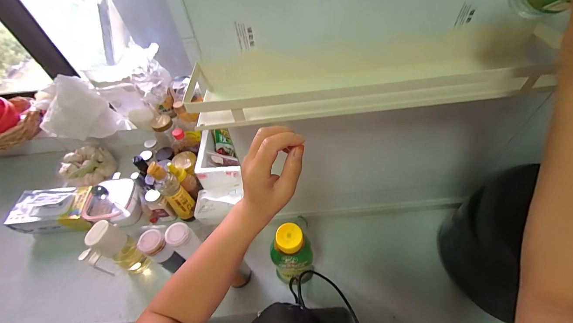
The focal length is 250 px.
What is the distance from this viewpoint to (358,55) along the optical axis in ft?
1.36

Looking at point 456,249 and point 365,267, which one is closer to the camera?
point 456,249

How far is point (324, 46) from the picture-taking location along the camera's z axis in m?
0.41

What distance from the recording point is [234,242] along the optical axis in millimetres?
313

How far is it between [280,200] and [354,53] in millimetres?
283

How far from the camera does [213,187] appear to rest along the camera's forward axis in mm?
760

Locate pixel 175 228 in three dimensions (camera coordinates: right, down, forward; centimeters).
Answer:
(-26.7, 16.2, 60.0)

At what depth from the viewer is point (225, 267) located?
32.2cm

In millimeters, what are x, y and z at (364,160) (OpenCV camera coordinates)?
(213, -3, 682)

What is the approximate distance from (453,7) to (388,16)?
8.7cm

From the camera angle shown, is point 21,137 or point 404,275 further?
point 21,137

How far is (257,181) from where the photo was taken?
10.75 inches

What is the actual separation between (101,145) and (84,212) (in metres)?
0.28

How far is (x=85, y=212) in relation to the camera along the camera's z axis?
744 millimetres

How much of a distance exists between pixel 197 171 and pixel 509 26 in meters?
0.70

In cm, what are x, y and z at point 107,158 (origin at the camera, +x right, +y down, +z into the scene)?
(-67.0, -1.1, 93.7)

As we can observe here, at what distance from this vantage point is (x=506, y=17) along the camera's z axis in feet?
1.12

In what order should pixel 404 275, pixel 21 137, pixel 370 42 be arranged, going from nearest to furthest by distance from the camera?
1. pixel 370 42
2. pixel 404 275
3. pixel 21 137

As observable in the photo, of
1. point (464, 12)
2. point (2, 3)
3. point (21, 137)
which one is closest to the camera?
point (464, 12)

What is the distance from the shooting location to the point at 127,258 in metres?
0.68

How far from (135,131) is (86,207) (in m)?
0.35

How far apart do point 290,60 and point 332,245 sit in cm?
50.8

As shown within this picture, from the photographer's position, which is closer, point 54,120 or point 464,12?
point 464,12
